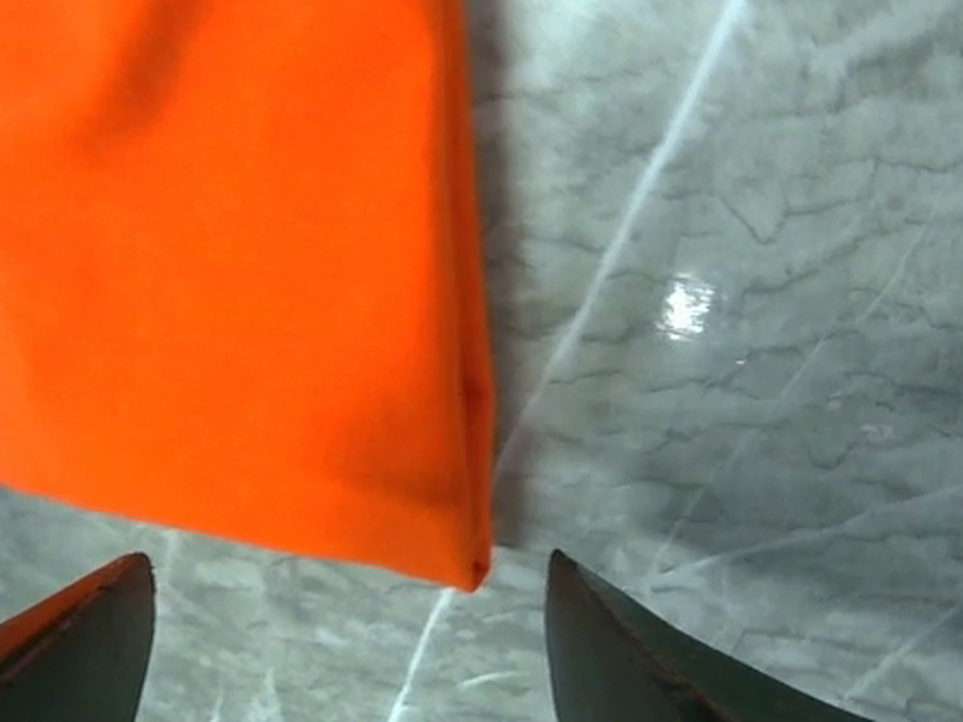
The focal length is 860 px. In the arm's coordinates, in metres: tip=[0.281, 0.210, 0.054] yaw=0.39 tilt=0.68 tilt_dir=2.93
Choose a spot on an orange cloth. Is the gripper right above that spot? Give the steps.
Orange cloth: pixel (132, 208)
Where the gripper would land: (421, 511)
Error right in the image ≈ -0.057 m
Error up in the image ≈ 0.053 m
Image right, in the arm's axes = (cos(yaw), sin(yaw)) = (cos(0.39), sin(0.39)) = (0.925, 0.380)
Image up, in the arm's axes = (-sin(yaw), cos(yaw)) = (-0.380, 0.925)
Move = error right × image right + error up × image up = -0.057 × (0.925, 0.380) + 0.053 × (-0.380, 0.925) = (-0.073, 0.027) m
Target = tip + move = (0.281, 0.210) + (-0.073, 0.027) = (0.208, 0.237) m
Distance to move = √((-0.073)² + 0.027²) = 0.078 m
Lined up (within 0.02 m)? 0.078 ≥ 0.02, so no
